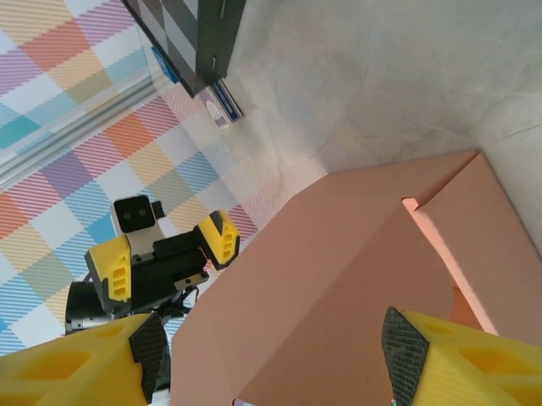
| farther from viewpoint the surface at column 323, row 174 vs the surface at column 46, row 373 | the surface at column 323, row 174 |
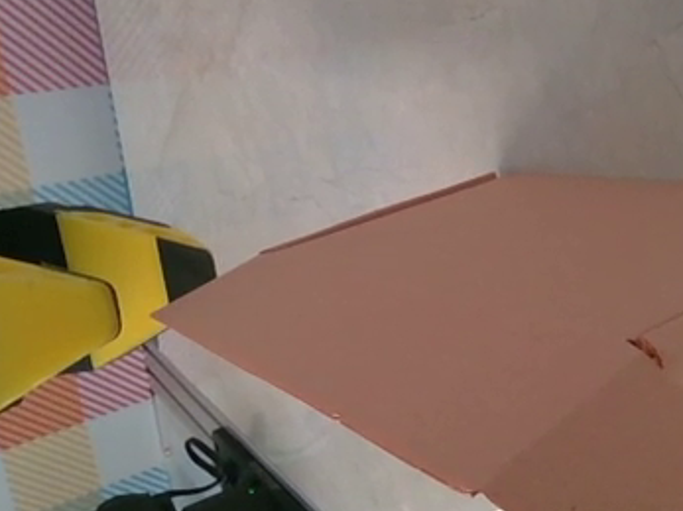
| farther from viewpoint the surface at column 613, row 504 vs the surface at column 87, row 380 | the surface at column 87, row 380 |
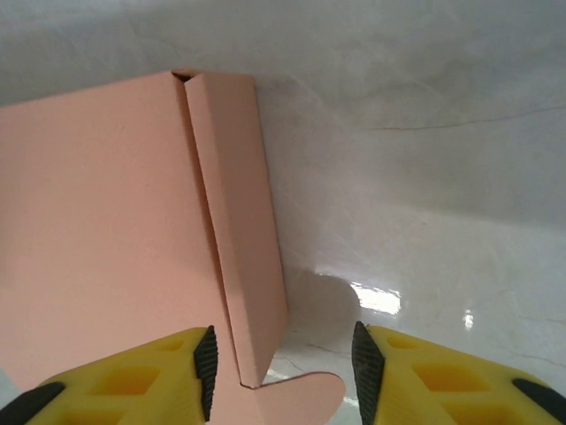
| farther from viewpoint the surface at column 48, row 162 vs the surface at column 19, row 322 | the surface at column 19, row 322 |
